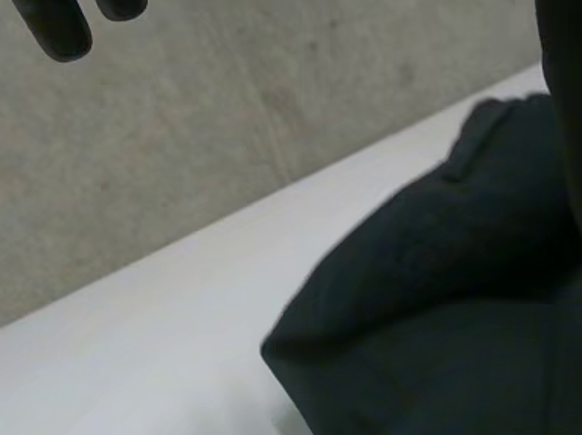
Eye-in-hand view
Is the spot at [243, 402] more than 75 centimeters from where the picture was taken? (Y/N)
N

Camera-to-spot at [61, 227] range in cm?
71.2

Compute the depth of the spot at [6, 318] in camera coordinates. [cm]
71.3

